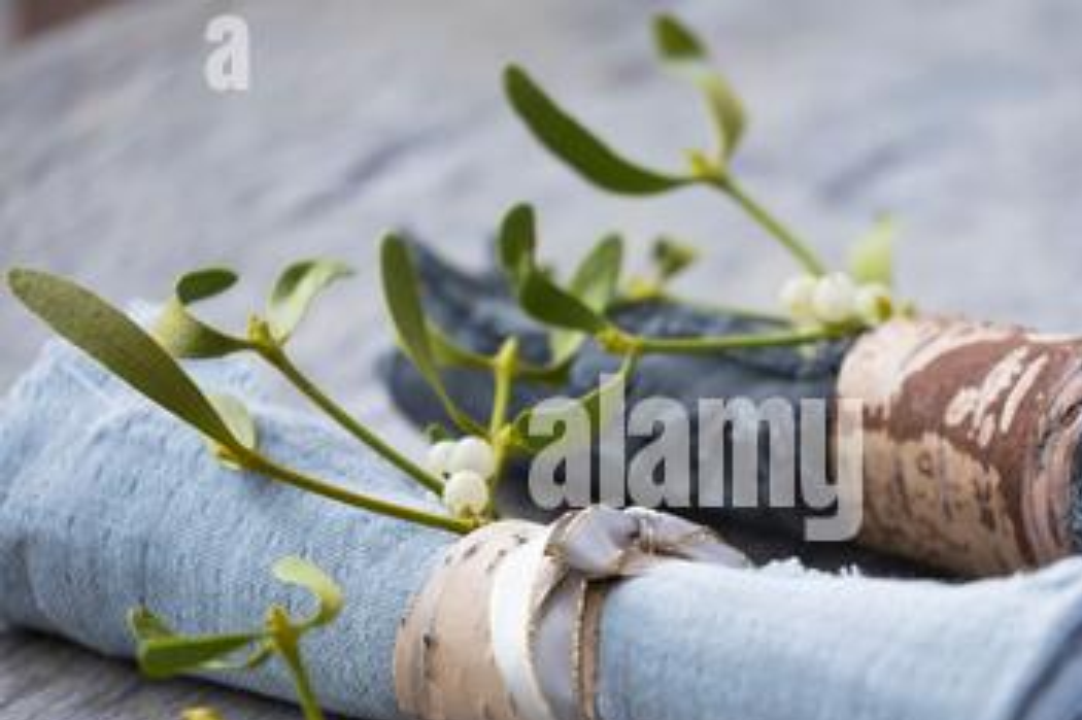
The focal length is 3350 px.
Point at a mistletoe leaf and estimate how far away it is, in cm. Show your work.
Position in the image: (579, 143)
Opposite edges: (505, 88), (656, 193)
Span in pixels = sqrt((656 - 505)^2 + (193 - 88)^2) = 184 px
Physical span: about 3.5 cm
Depth = focal length * physical span / span in pixels = 3350 * 3.5 / 184 = 63.7 cm
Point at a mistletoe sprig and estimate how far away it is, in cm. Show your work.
Position in the image: (715, 174)
Opposite edges: (508, 66), (876, 322)
Span in pixels = sqrt((876 - 508)^2 + (322 - 66)^2) = 448 px
Physical span: about 8.5 cm
Depth = focal length * physical span / span in pixels = 3350 * 8.5 / 448 = 63.6 cm
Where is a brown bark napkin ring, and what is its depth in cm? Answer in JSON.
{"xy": [539, 638], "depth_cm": 53.6}
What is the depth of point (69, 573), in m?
0.597
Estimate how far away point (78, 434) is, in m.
0.609
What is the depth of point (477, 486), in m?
0.565
